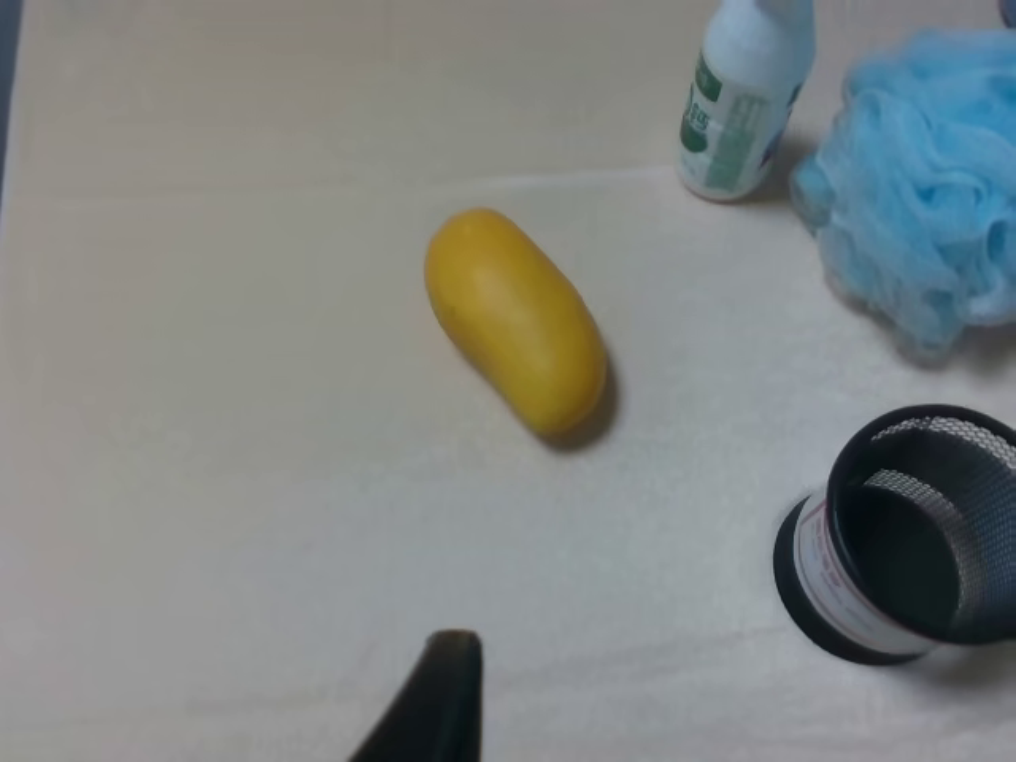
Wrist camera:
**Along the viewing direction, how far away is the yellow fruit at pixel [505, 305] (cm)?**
It's roughly 42.4 cm from the lens.

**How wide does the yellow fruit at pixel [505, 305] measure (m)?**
The yellow fruit at pixel [505, 305]: about 0.057 m.

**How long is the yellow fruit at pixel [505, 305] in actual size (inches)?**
Estimated 4.3 in.

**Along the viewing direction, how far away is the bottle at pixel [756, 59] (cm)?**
Its depth is about 41.9 cm.

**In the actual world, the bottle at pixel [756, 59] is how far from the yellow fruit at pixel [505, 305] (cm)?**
I get 15.1 cm.

